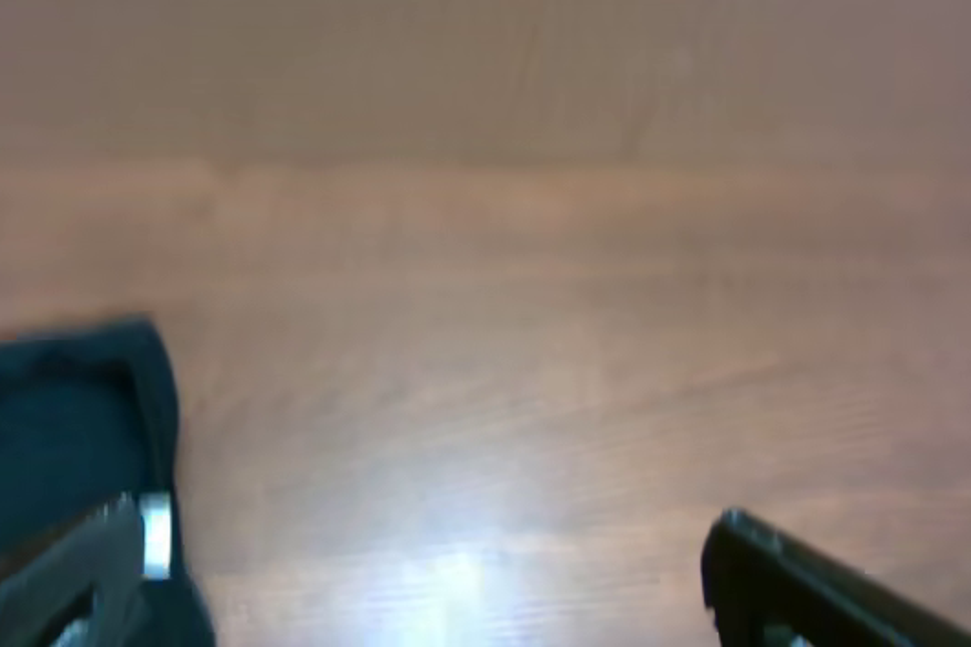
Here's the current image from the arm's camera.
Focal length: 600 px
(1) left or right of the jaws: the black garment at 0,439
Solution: Left, I think.
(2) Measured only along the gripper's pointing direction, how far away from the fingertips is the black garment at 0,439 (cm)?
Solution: Around 16.2 centimeters forward.
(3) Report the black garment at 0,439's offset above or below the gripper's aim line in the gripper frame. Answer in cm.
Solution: It's 10.8 centimeters down.
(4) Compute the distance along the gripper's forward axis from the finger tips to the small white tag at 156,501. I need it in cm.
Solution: 15.5 centimeters in the pointing direction.
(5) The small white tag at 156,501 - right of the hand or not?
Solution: no
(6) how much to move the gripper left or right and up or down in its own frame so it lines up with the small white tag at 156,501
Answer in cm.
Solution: Shift 13.6 centimeters left and 14.0 centimeters down.
